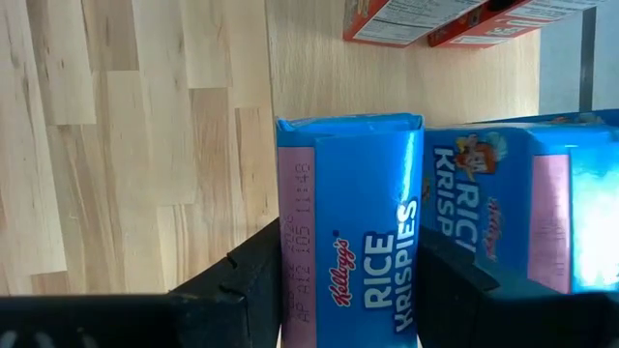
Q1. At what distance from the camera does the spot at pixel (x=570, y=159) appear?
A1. 9.0 cm

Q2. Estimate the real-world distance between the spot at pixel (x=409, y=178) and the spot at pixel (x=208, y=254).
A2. 31.0 cm

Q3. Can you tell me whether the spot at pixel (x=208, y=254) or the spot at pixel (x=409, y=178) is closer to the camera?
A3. the spot at pixel (x=409, y=178)

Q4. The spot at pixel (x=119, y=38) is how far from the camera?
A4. 30.0 cm

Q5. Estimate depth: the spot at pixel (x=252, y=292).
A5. 6.5 cm

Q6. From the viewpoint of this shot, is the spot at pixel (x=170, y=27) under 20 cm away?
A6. no

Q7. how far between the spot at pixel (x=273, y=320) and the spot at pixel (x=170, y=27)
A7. 32.1 cm

